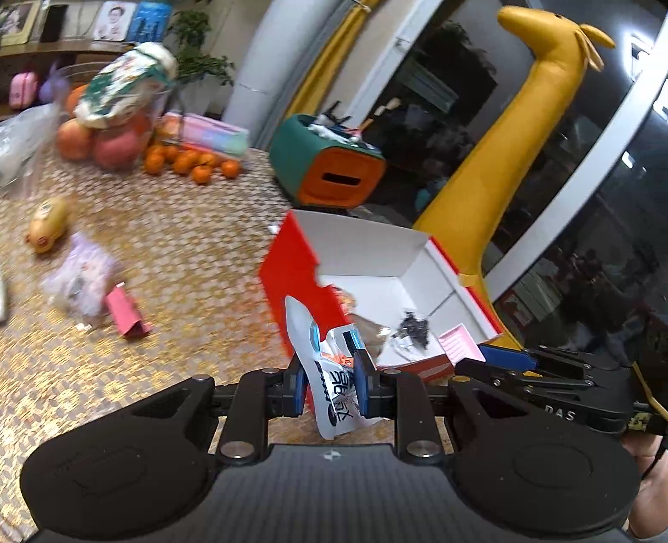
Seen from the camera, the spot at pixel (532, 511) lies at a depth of 3.4 cm.
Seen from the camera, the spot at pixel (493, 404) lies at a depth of 7.9 cm.
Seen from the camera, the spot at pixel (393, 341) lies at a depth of 45.0 cm.
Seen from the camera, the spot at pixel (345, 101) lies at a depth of 156.1 cm.
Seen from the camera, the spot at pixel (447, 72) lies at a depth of 180.4 cm.
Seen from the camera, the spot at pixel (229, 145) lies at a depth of 56.0 cm.
